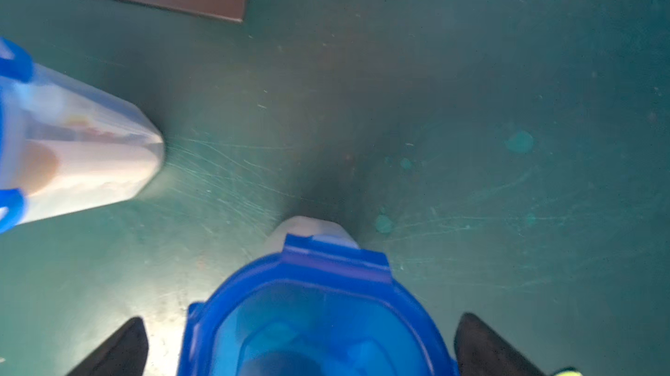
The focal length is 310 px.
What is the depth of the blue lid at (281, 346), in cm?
9.3
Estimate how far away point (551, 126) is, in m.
0.24
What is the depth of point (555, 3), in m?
0.24
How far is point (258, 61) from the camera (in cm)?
24.7
